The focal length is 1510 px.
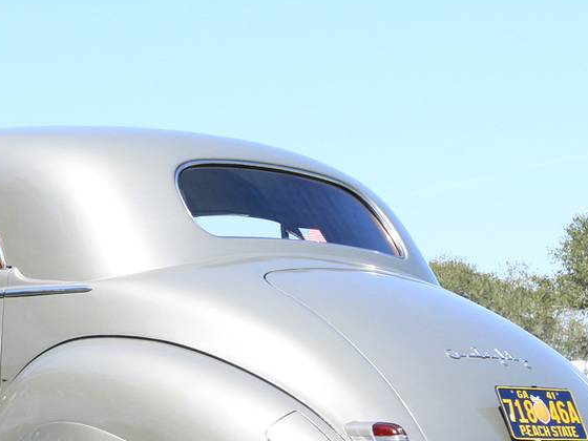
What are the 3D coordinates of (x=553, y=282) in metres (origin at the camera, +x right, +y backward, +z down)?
(10.61, -63.36, 2.56)

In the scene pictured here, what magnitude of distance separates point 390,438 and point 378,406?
5.6 inches

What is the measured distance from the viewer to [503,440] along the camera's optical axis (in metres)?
5.20

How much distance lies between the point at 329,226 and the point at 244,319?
1.31 m

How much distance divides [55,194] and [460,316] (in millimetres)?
1622

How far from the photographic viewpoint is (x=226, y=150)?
6.40 metres

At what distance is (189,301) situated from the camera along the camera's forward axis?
17.5ft

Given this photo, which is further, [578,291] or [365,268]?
[578,291]

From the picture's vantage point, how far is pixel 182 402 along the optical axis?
507cm

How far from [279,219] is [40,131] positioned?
3.46ft

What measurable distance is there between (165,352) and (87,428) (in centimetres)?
38

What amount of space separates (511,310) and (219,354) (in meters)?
74.1

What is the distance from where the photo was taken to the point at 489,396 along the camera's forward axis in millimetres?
5286

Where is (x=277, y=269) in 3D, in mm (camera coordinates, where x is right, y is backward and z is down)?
(-63, -5738, 185)

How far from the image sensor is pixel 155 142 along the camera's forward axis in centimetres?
618

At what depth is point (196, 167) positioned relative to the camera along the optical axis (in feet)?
20.2

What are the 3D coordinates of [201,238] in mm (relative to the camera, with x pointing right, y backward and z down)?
(-359, -5828, 71)

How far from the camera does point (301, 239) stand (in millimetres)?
6208

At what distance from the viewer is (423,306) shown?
5.71m
